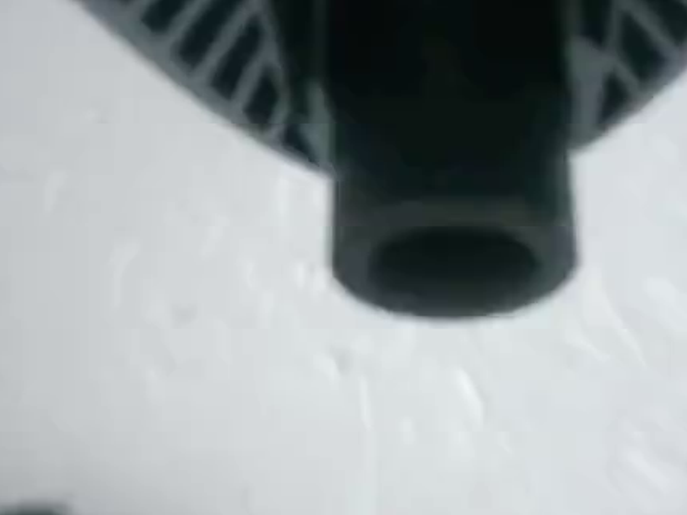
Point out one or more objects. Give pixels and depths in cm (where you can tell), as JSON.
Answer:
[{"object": "foam sheet", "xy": [660, 454], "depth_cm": 21.4}, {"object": "rigid black sleeve", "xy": [451, 196]}]

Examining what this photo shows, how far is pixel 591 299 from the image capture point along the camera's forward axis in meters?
0.212

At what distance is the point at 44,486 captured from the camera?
25.4 centimetres

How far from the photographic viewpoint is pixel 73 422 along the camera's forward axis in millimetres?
248

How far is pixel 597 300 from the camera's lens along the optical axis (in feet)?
0.695

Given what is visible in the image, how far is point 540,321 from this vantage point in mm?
215
